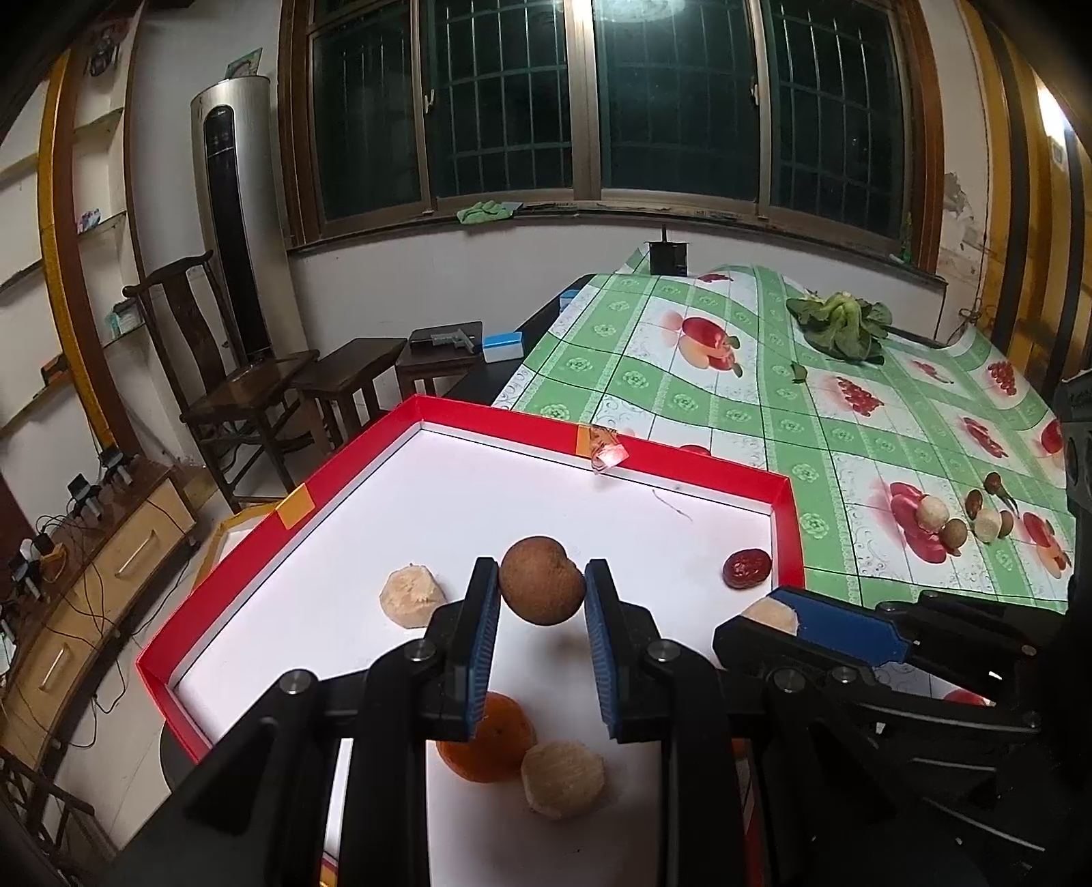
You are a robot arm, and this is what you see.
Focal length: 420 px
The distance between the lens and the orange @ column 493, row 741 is 11 cm.
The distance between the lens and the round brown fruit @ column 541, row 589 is 11 cm.
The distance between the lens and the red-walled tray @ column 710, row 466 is 24 cm.
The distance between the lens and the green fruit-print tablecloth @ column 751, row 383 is 38 cm.
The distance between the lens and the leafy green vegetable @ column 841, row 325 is 45 cm.
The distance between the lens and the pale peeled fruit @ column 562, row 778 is 10 cm.
